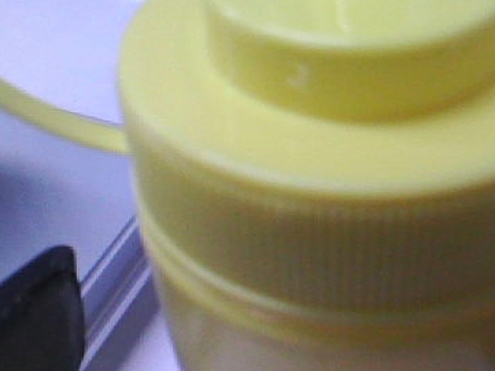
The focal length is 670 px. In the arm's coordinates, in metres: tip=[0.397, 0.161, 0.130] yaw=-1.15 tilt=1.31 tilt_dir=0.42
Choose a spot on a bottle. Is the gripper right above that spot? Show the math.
Bottle: at (364, 95)
Where the gripper would land: (324, 295)
Offset right in the image ~ 0.004 m
Offset up in the image ~ -0.020 m, after correcting for the viewing angle (in raw pixels, the point is above the landing spot)
Image right, in the arm's axes = (cos(yaw), sin(yaw)) = (cos(-1.15), sin(-1.15)) = (0.408, -0.913)
Image up, in the arm's axes = (-sin(yaw), cos(yaw)) = (0.913, 0.408)
Move = offset right * image right + offset up * image up = 0.004 * (0.408, -0.913) + (-0.020) * (0.913, 0.408) = (-0.017, -0.012) m
Target = tip + move = (0.397, 0.161) + (-0.017, -0.012) = (0.380, 0.149) m
Length of the move = sqrt((-0.017)**2 + (-0.012)**2) = 0.021 m
Lined up (within 0.02 m)? 0.021 >= 0.02, so no
